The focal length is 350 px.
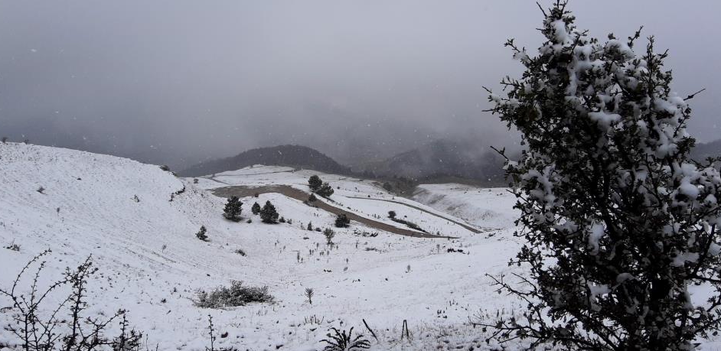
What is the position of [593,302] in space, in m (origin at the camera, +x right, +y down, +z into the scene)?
(2.30, 1.26, 3.48)

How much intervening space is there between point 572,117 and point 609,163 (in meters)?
0.60

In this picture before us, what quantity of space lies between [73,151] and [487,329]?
3216 centimetres

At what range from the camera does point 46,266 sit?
10795mm

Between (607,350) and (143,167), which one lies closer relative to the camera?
(607,350)

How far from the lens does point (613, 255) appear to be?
3.42 meters

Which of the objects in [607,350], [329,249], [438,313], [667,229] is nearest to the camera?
[667,229]

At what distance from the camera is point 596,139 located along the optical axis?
365 centimetres

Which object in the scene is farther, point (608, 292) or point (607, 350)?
point (607, 350)

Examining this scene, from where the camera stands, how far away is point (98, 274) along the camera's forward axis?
12020 millimetres

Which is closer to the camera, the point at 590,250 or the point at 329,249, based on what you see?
the point at 590,250

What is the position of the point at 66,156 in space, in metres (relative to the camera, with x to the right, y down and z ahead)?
(-21.08, -1.36, 25.02)

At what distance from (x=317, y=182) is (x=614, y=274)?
171ft

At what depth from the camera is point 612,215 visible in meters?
3.79

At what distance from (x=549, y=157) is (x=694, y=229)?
1.58m

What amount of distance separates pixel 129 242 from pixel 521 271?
1794 centimetres

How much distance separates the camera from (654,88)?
11.9ft

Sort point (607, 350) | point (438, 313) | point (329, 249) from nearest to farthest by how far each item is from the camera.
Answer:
point (607, 350)
point (438, 313)
point (329, 249)

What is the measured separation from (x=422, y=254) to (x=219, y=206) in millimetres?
21565

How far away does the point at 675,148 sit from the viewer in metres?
3.45

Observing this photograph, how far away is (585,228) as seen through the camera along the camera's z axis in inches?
138

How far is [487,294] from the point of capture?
37.6 feet

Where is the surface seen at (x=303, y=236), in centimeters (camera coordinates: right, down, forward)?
(-498, 534, 3049)
